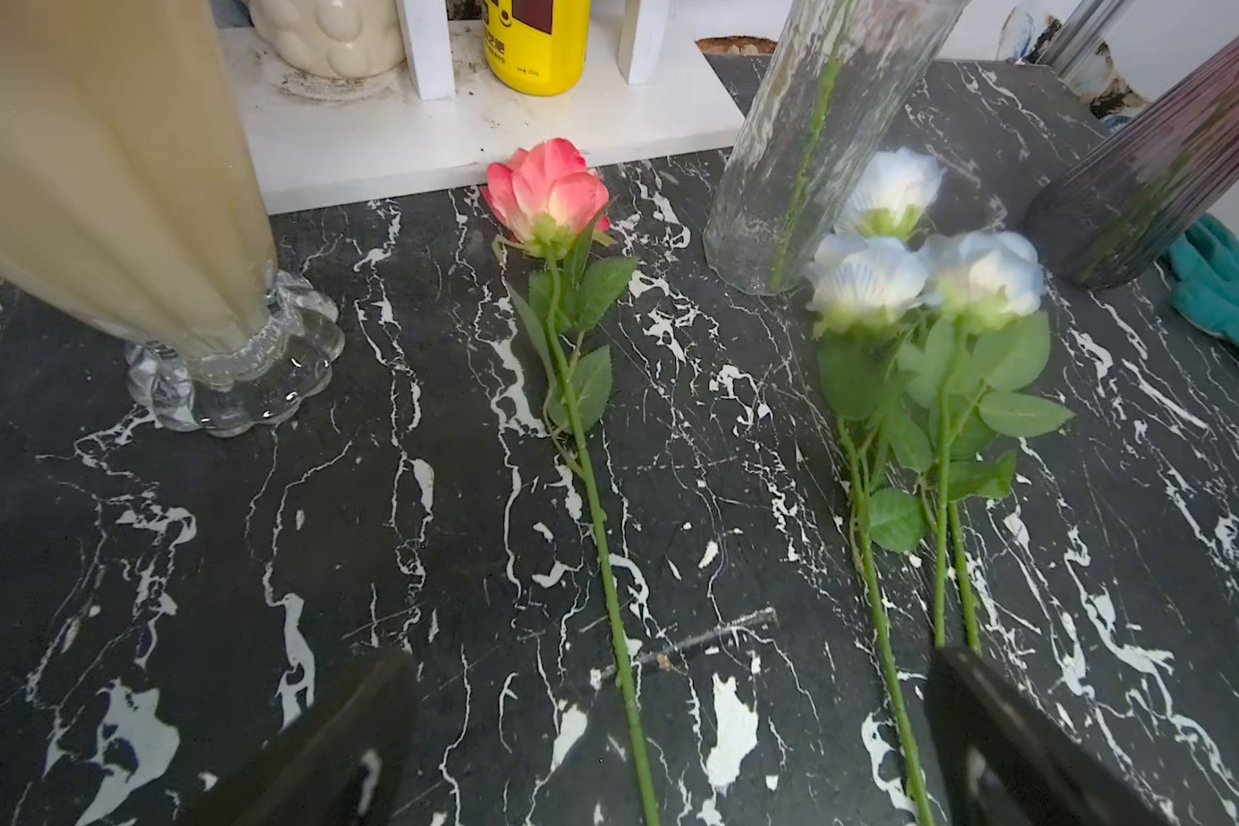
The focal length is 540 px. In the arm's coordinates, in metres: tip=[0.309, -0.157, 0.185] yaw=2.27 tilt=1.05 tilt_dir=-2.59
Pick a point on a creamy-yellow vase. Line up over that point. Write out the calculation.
Creamy-yellow vase: at (86, 149)
Where the gripper would land: (582, 712)
Gap right in the picture ≈ -0.152 m
Gap up in the picture ≈ 0.114 m
Picture right, in the arm's axes = (cos(yaw), sin(yaw)) = (cos(2.27), sin(2.27)) = (-0.644, 0.765)
Picture up, in the arm's axes = (-sin(yaw), cos(yaw)) = (-0.765, -0.644)
Move = gap right * picture right + gap up * picture up = -0.152 * (-0.644, 0.765) + 0.114 * (-0.765, -0.644) = (0.011, -0.190) m
Goal = tip + move = (0.309, -0.157) + (0.011, -0.190) = (0.320, -0.347) m
Distance to move = sqrt(0.011^2 + (-0.190)^2) = 0.190 m
Lined up already (within 0.02 m)? 0.190 >= 0.02, so no
